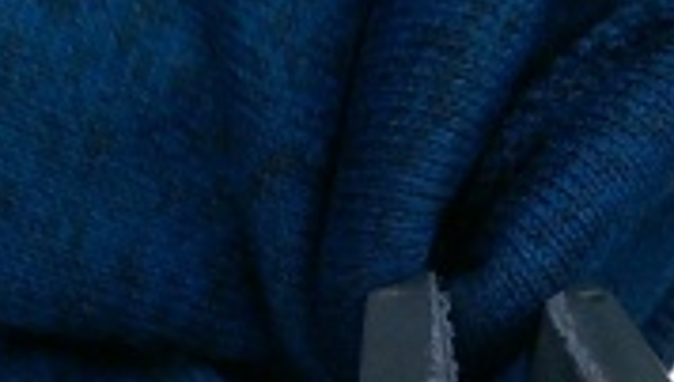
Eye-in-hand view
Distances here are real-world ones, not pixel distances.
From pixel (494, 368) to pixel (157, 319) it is 4.0 cm.
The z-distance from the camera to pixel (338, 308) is 9.6 cm.
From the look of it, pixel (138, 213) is 9.7 cm from the camera.
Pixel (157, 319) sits 9.7 cm from the camera.
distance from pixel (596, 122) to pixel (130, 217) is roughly 5.5 cm
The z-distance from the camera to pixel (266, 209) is 9.7 cm.
